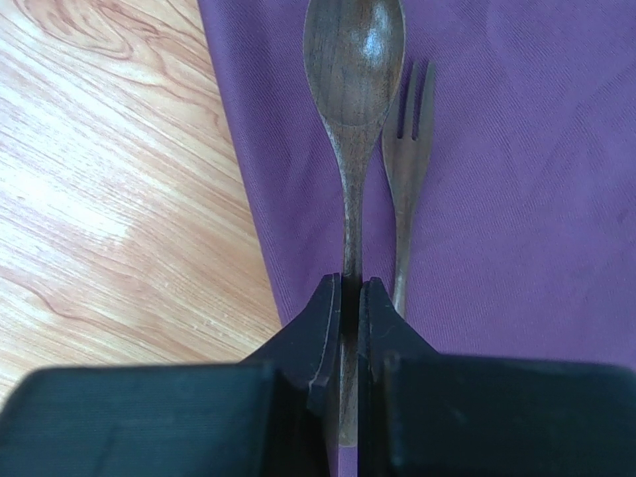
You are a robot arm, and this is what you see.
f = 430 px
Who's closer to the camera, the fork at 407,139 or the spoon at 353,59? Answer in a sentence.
It's the spoon.

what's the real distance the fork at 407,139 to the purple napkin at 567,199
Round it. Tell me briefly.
Looks like 0.09 m.

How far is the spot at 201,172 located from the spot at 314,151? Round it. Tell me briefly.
Roughly 0.05 m in a straight line.

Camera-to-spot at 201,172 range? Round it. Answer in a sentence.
The camera is 0.19 m from the spot at 201,172.

